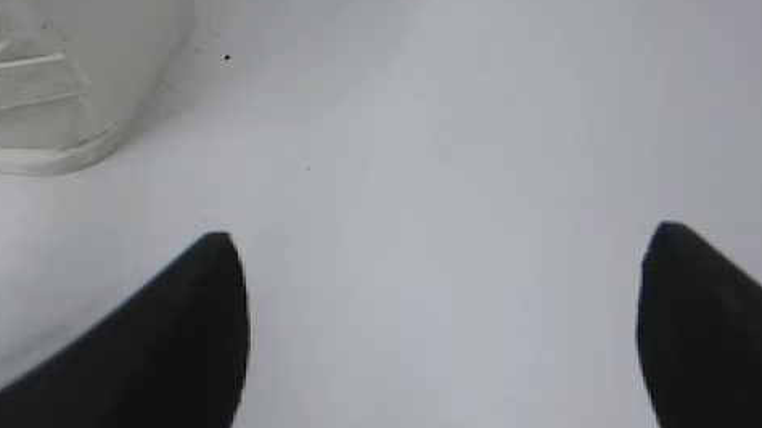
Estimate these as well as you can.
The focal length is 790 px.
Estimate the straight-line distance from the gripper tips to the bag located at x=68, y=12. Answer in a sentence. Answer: The bag located at x=68, y=12 is 27.4 cm away.
